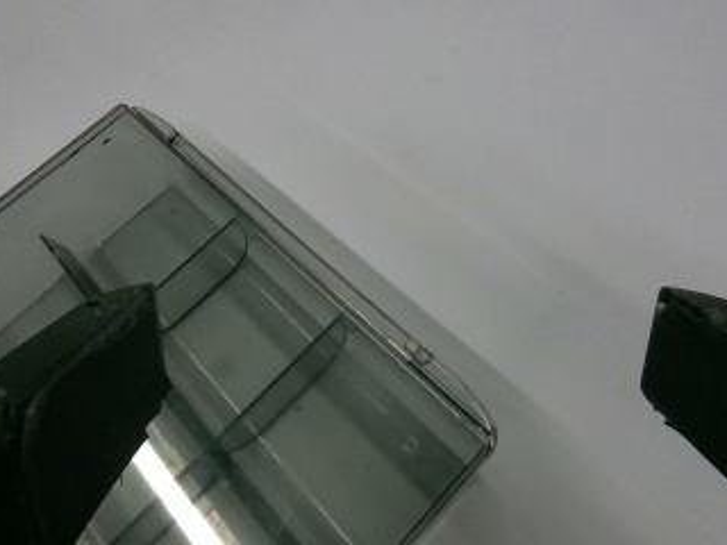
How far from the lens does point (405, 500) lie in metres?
0.16

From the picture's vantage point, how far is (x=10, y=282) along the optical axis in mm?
205

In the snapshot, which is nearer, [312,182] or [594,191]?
[594,191]

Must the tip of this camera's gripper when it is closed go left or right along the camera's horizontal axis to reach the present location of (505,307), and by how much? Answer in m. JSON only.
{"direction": "right", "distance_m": 0.044}

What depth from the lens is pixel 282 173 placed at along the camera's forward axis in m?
0.22

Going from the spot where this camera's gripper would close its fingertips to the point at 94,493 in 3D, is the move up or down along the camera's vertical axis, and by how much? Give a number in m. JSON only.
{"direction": "down", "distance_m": 0.023}

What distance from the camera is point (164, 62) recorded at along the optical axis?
270 mm

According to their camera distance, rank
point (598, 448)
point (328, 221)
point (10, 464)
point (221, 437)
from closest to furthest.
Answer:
point (10, 464)
point (598, 448)
point (221, 437)
point (328, 221)

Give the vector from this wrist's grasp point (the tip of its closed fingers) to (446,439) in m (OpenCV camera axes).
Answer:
(0.019, 0.049, 0.051)

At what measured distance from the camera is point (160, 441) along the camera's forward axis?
0.593ft

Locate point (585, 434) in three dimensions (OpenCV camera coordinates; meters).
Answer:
(0.071, 0.052, 0.158)

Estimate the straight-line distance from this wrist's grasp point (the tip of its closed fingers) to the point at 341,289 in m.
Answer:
0.08

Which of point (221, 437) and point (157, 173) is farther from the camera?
point (157, 173)

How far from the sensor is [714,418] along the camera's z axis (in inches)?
3.02

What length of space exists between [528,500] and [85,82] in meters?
0.30

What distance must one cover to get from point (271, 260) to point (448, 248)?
0.236ft

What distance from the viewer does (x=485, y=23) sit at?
24.1cm

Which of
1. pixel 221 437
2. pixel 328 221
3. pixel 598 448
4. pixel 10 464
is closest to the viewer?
pixel 10 464

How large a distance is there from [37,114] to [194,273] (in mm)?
155

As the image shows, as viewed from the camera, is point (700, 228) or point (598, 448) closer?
point (598, 448)

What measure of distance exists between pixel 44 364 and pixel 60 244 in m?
0.17

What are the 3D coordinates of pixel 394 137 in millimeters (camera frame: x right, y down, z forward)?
(14, -61, 221)

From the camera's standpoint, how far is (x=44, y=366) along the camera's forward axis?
0.198 ft

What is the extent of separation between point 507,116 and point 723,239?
0.10 meters

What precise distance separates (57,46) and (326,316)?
9.88 inches

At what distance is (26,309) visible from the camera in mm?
215

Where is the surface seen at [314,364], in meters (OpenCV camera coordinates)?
(-0.018, 0.034, 0.182)
